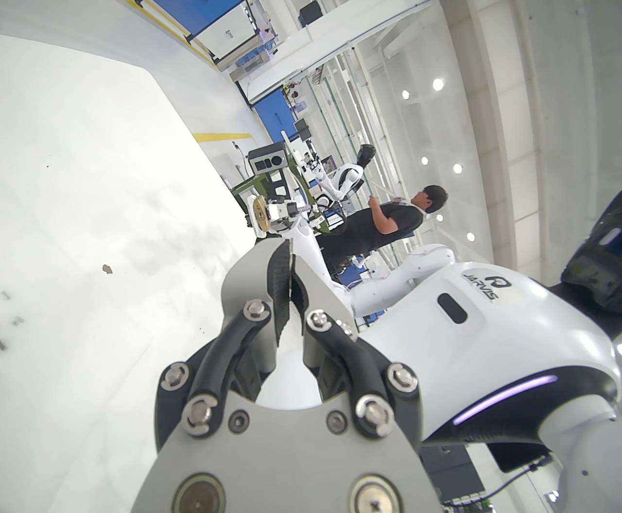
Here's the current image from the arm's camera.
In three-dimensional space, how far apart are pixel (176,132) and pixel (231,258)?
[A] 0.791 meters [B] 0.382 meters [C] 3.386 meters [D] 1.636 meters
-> B
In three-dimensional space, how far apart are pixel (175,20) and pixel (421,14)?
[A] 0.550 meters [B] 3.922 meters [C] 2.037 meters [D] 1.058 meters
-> B
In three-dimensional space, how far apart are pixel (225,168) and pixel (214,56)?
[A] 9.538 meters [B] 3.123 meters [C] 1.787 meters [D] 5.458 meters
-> B
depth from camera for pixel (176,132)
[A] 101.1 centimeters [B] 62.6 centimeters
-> B
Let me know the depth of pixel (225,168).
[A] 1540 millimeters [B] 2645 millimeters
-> B
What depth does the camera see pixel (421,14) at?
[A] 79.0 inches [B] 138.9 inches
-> B
